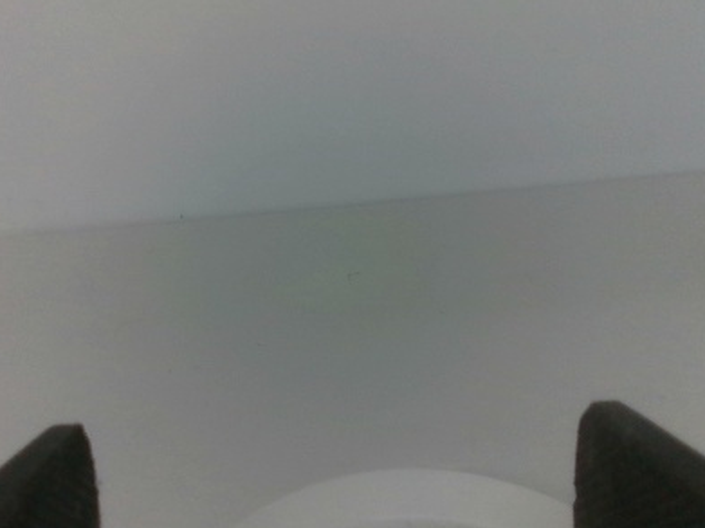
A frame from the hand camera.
Input: If I drew a straight line from the surface at (567,245) to the surface at (49,363), how long would it be in inches? No need to be exact.
Output: Approximately 14 inches
Input: If I drew a straight line from the surface at (325,253) to the surface at (118,233), how long would it be in inches? No need to be exact.
Output: Approximately 7 inches
Input: If I drew a straight line from the surface at (60,409) to the surface at (532,238), how long would it be in inches? No need to be exact.
Output: Approximately 14 inches
Input: Could you figure out which of the surface at (325,253) and the surface at (49,363) is farther away?
Output: The surface at (325,253)
Input: Along the viewing direction, how far away is the surface at (60,409) in inches? No need to be exact.
Output: Approximately 17 inches
Input: Camera distance of the surface at (118,233) in inches? No need to be exact.
Output: Approximately 25 inches
Input: What distance separates the surface at (532,238) from the camera in inches? No need to be exact.
Output: Approximately 24 inches
